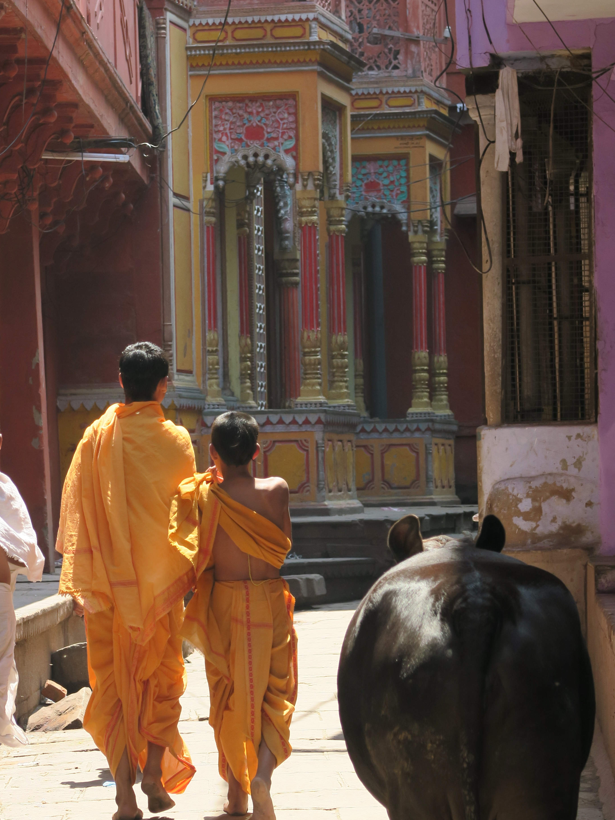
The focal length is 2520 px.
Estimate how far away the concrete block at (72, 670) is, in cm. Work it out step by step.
Edge pixels: (69, 645), (69, 693)
True span: about 32.0 cm
Span in the image = 693 - 645 = 48 px
Depth = focal length * true span / span in the image = 2520 * 32.0 / 48 = 1680.0 cm
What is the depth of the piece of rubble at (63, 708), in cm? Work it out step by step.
Edge pixels: (26, 731), (88, 702)
True span: about 40.6 cm
Span in the image = sqrt((88 - 26)^2 + (731 - 702)^2) = 68 px
Depth = focal length * true span / span in the image = 2520 * 40.6 / 68 = 1504.6 cm
